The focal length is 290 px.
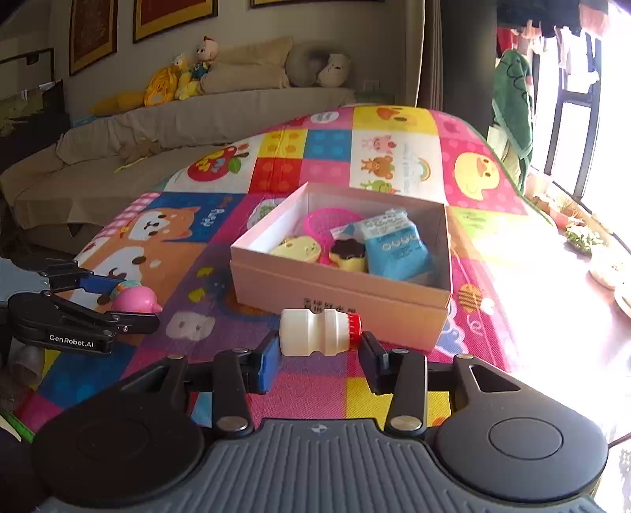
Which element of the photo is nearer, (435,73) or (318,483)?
(318,483)

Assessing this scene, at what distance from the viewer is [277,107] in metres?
1.19

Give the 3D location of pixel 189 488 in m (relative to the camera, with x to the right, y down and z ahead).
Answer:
(-0.022, 0.037, 0.036)

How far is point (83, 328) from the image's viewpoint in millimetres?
140

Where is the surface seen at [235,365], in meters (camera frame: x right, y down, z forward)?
(-0.026, 0.030, 0.084)

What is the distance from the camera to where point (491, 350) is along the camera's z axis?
243 millimetres

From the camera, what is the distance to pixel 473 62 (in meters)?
0.85

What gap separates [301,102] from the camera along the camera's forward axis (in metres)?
1.17

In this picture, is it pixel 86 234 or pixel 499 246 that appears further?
pixel 86 234

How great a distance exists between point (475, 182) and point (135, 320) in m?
0.65

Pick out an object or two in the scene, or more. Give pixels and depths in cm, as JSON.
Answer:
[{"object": "bottle", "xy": [320, 332], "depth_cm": 11.9}, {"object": "box", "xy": [339, 284], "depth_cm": 23.9}]

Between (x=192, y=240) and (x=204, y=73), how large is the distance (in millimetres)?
1385

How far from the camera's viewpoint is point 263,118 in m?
1.22

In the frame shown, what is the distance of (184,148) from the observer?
4.273 ft

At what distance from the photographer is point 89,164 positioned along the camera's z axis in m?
1.34

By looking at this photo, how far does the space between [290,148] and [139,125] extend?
137.9cm

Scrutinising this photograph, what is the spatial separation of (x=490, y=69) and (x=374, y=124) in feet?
2.74
